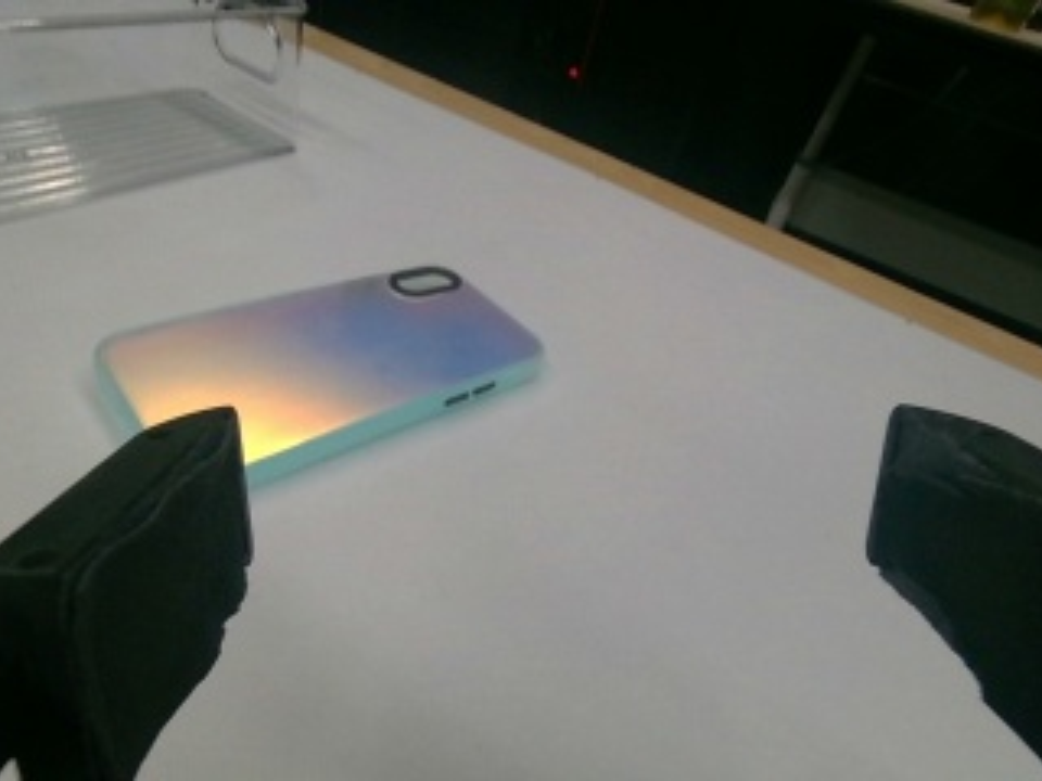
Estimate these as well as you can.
**What's the real length of the phone case seen at x=343, y=359, longest dimension?
A: 26 cm B: 15 cm**
B

